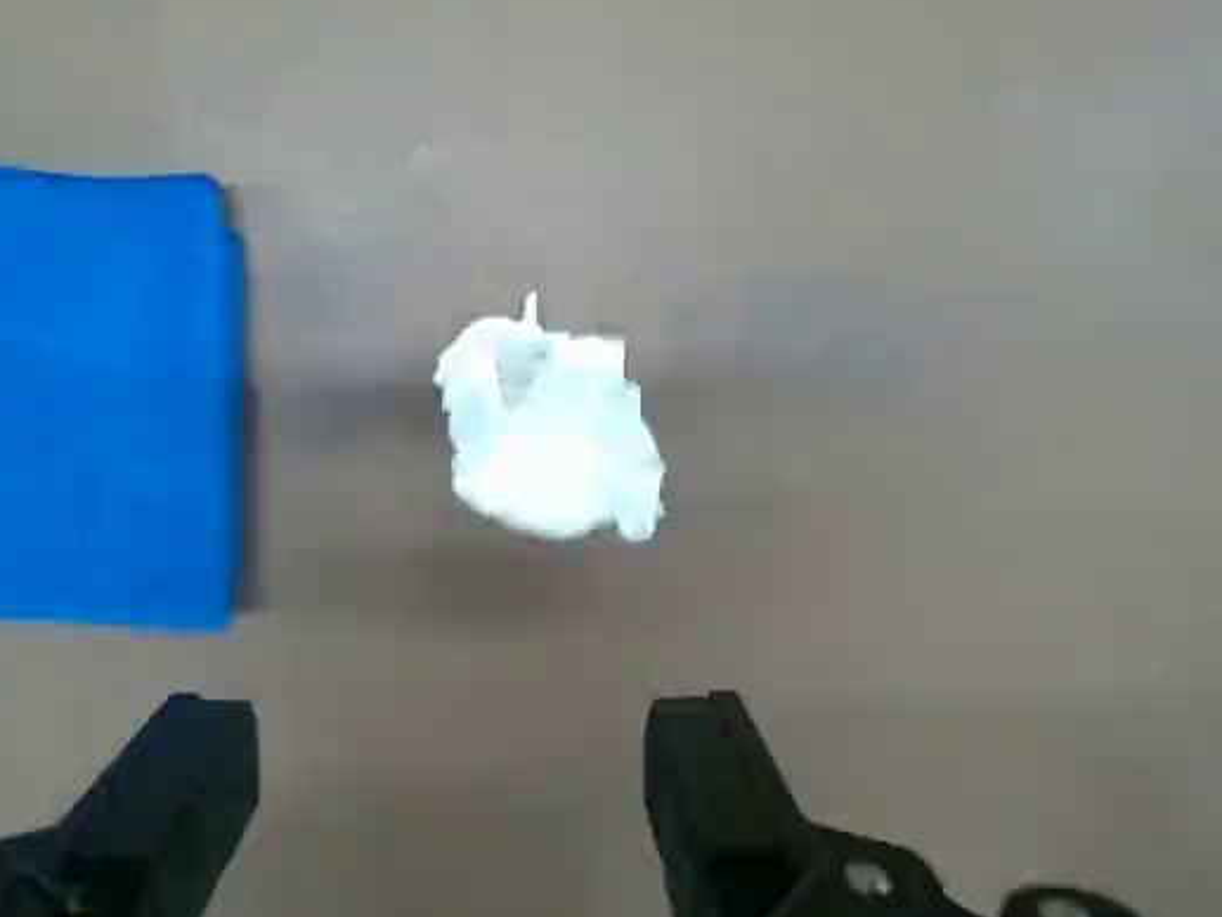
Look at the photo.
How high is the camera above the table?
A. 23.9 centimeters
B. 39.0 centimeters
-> B. 39.0 centimeters
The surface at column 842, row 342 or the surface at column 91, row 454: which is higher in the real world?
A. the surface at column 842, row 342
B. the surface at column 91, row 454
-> B. the surface at column 91, row 454
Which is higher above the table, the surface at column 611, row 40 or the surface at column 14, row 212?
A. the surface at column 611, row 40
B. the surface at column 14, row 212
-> B. the surface at column 14, row 212
